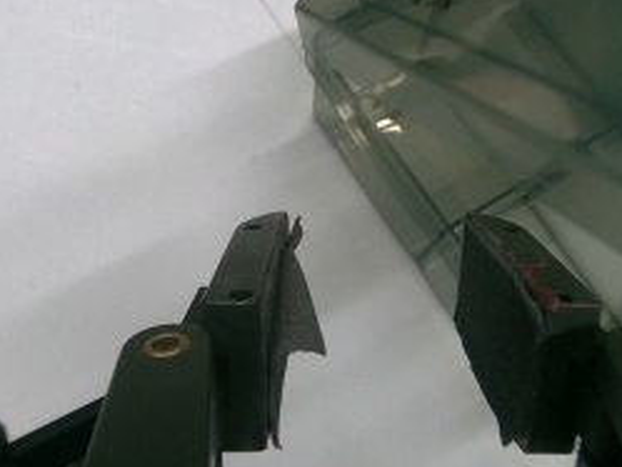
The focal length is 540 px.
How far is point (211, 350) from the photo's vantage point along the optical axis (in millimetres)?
71

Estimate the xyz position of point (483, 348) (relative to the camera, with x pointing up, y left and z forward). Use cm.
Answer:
(-1.9, -2.9, 9.0)

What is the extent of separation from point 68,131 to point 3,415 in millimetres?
90

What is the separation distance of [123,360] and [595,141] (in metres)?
0.177

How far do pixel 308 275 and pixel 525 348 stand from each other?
0.101 metres

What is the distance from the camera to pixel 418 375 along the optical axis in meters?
0.164

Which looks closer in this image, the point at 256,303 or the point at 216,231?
the point at 256,303

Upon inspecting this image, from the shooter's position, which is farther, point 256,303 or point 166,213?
point 166,213

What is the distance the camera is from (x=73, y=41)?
0.191 meters

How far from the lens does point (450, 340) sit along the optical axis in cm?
16.8

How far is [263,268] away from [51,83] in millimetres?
140

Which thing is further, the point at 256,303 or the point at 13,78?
the point at 13,78

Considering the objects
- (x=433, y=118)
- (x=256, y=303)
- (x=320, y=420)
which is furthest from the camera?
(x=433, y=118)

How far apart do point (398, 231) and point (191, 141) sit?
0.075m

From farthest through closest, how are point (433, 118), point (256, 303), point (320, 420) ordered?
point (433, 118), point (320, 420), point (256, 303)

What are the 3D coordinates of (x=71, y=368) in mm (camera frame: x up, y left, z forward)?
(-39, 70, 159)

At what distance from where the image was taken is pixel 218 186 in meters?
0.178

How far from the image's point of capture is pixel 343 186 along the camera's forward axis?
181 mm

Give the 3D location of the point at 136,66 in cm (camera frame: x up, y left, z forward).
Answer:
(5.8, 6.1, 19.0)

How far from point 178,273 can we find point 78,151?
0.054 m

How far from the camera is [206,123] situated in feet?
0.605

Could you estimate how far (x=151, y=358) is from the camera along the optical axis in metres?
0.069

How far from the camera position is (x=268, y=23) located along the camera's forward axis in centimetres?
19.8
